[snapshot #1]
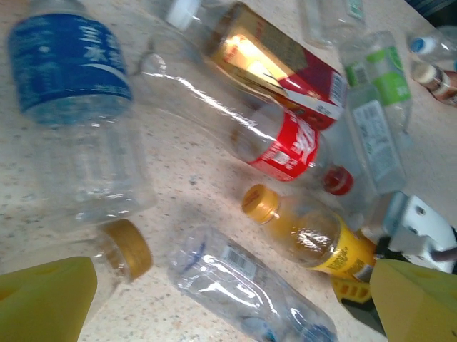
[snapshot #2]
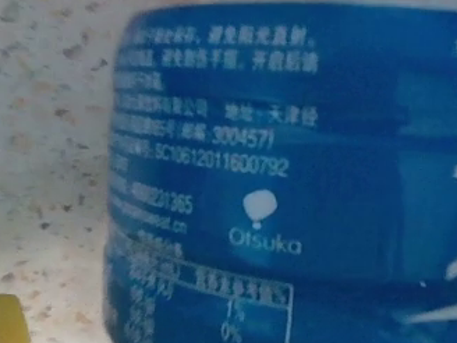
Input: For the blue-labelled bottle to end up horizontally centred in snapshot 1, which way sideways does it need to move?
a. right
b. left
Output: a
